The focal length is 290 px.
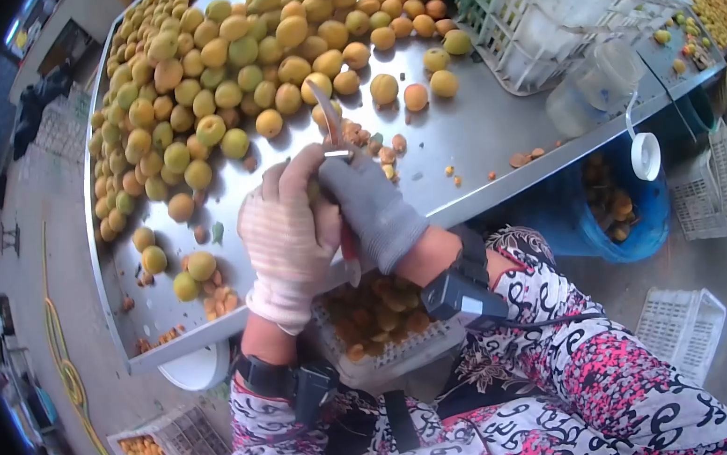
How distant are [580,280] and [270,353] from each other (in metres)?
0.92

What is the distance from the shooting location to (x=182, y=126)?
35.7 centimetres

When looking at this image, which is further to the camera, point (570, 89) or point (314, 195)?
point (570, 89)

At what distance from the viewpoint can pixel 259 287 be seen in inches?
9.73

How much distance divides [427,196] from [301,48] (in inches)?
11.52

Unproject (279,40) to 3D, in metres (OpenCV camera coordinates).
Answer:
(-0.133, -0.268, 0.341)

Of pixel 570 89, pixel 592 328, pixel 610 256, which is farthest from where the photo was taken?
pixel 610 256

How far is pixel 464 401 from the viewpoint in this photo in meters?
0.33

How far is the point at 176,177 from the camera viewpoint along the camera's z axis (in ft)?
1.22

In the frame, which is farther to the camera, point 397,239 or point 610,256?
point 610,256

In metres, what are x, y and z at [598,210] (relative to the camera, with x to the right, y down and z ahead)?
(0.542, -0.038, 0.499)

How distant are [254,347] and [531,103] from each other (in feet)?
1.64

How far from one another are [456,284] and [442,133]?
0.867ft

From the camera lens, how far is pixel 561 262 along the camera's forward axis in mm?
727

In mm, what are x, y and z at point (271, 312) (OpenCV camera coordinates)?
(-83, 74, 238)

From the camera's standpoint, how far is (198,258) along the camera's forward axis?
0.35 meters

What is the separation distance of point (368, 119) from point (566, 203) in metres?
0.39

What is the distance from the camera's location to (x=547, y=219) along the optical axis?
1.653 ft

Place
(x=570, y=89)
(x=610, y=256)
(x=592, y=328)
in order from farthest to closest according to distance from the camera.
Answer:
(x=610, y=256), (x=570, y=89), (x=592, y=328)

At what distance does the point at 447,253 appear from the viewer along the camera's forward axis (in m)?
0.23

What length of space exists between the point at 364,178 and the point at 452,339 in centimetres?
37.1

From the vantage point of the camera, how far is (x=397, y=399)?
0.37 metres
